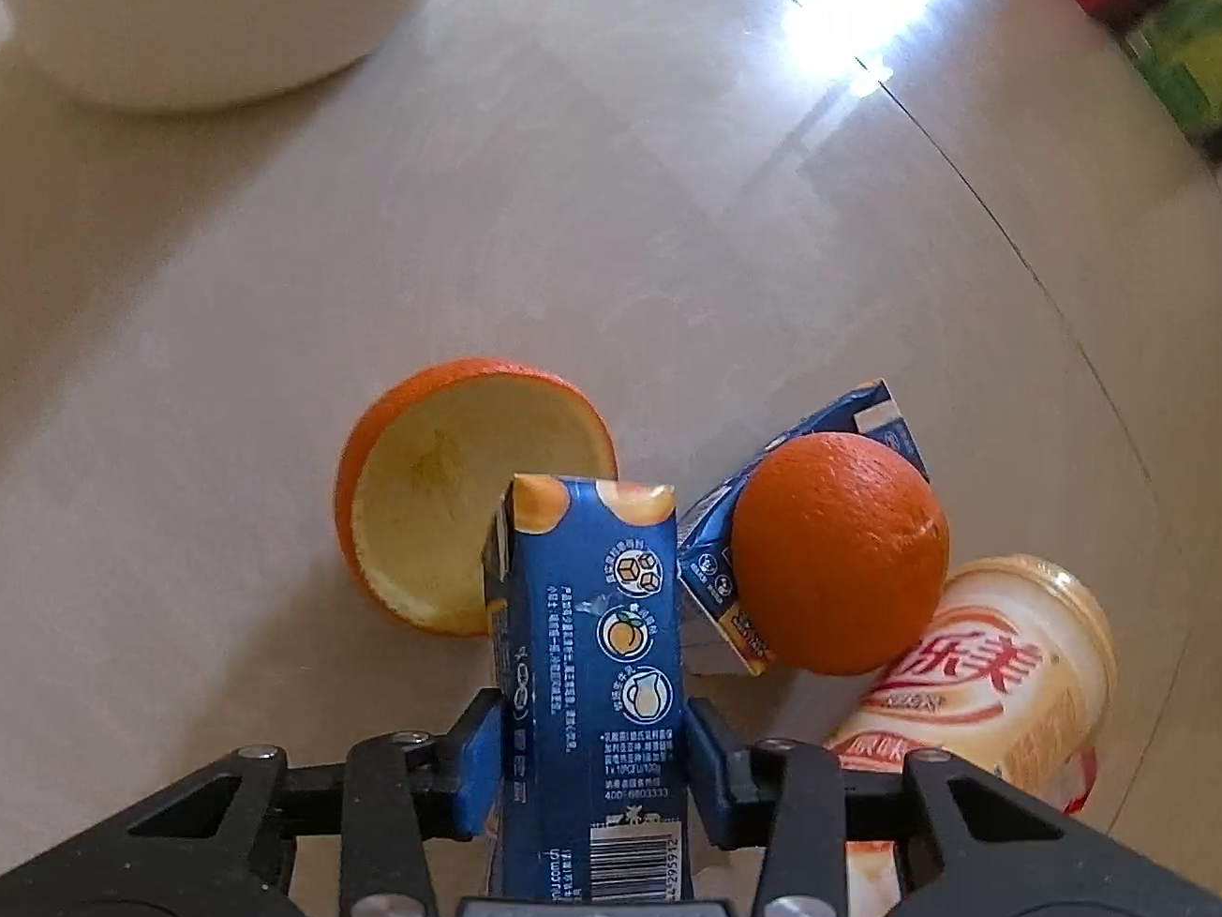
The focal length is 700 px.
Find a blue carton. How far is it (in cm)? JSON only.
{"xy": [580, 560], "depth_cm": 12.0}
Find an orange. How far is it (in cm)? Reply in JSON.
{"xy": [841, 538], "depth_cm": 17.5}
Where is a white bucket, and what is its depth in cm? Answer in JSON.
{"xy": [257, 14], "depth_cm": 16.0}
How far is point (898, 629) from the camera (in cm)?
18.3
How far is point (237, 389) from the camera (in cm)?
18.3
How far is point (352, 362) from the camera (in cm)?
19.6
